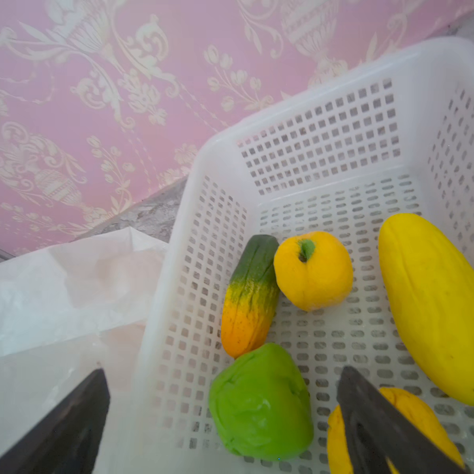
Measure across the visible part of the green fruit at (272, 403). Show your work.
Actual span ≈ 7.2 cm
Endpoints: (217, 430), (307, 387)
Span in pixels = √((307 − 217)² + (430 − 387)²) = 100 px
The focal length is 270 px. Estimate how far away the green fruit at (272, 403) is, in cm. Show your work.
Depth = focal length × actual span ÷ span in pixels = 270 × 7.2 ÷ 100 = 19.4 cm
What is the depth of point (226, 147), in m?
0.327
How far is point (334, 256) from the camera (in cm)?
21.8
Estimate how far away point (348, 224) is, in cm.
28.8
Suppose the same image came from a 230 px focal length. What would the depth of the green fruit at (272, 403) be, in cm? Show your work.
Depth = focal length × actual span ÷ span in pixels = 230 × 7.2 ÷ 100 = 16.6 cm
